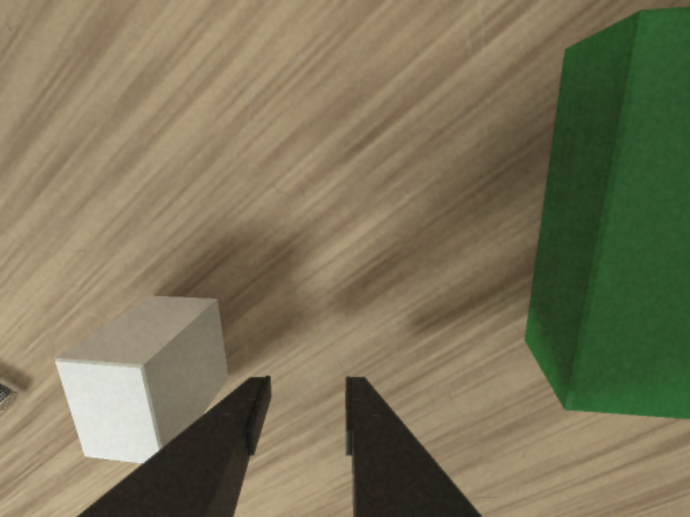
> Need depth of pixel <454, 236> from the camera.
Options: 59mm | 280mm | 128mm | 27mm
128mm
> Which would the camera see as farther away: the block located at <144, 376> or pixel <309, 403>?
Options: pixel <309, 403> | the block located at <144, 376>
pixel <309, 403>
> Can you tell how far pixel <38, 175> is from the camera?
Options: 68mm | 145mm | 99mm
145mm
> What is the distance between the camera and pixel <310, 339>?
Options: 94mm | 37mm | 59mm | 150mm
150mm
> In this image, which is closer: pixel <518, 268> or pixel <24, 459>?
Options: pixel <24, 459> | pixel <518, 268>
pixel <518, 268>
> What's the depth of pixel <163, 148> in this frame?
Options: 134mm | 80mm | 224mm
134mm
> Quick check: how far is pixel <24, 459> from the block located at <144, 376>?
Options: 19mm | 80mm | 39mm | 165mm
165mm
